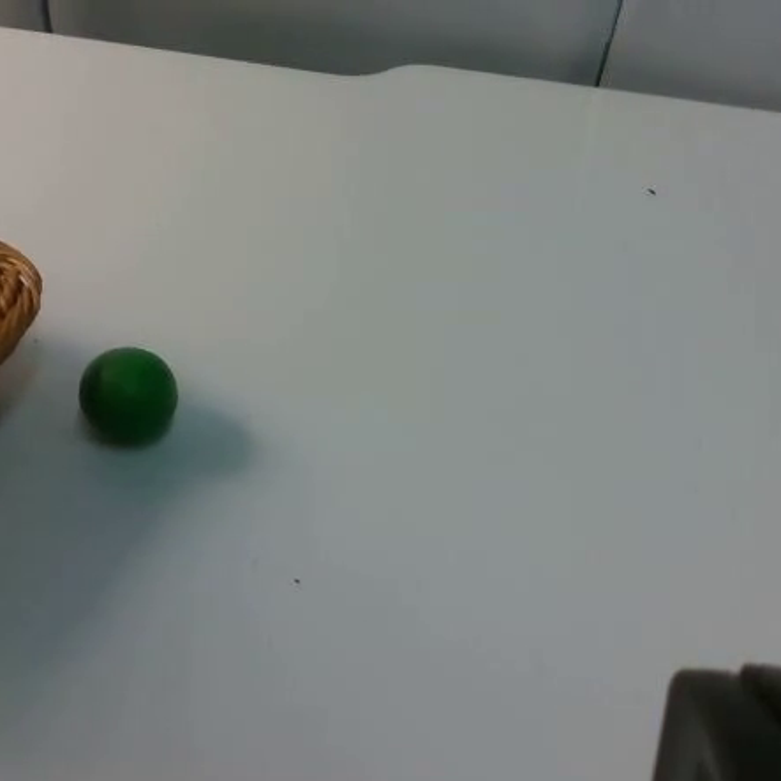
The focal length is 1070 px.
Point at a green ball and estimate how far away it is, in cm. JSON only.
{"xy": [129, 392], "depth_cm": 47.9}
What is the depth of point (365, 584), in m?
0.461
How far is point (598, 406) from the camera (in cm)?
54.1
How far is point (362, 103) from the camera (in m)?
0.713
